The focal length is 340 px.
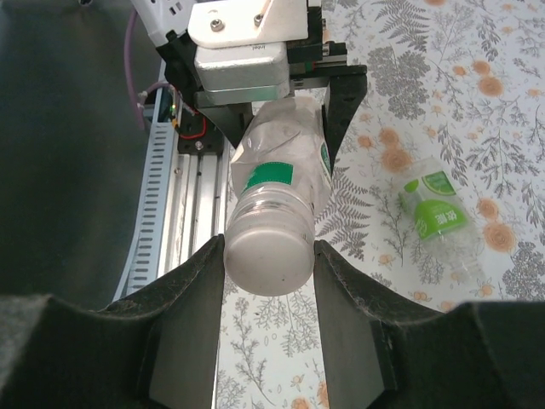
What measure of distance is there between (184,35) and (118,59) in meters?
0.268

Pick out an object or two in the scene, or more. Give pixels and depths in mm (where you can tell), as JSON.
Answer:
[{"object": "clear bottle", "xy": [276, 182]}, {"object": "whitish cap", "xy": [264, 266], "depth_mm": 142}]

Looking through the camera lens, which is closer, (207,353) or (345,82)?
(207,353)

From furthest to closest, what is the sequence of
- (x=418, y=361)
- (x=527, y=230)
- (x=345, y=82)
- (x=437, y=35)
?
1. (x=437, y=35)
2. (x=527, y=230)
3. (x=345, y=82)
4. (x=418, y=361)

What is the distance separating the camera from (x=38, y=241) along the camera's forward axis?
1.562 feet

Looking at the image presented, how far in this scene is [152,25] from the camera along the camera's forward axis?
390 mm

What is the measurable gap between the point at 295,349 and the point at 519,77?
0.566 m

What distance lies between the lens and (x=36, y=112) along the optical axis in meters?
0.563

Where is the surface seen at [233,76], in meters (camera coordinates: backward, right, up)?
(-0.151, -0.018, 0.057)

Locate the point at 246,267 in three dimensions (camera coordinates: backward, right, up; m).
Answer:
(-0.143, -0.012, -0.027)

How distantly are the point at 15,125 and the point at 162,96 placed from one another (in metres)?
0.245

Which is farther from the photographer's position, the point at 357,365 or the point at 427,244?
the point at 427,244

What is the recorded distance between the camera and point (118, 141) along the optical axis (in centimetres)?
53.5

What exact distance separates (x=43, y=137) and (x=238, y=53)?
1.761ft

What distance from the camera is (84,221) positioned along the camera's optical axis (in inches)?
19.15

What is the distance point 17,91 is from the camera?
57.9 cm

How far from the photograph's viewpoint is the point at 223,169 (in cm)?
50.9

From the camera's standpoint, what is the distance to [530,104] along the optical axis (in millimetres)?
535
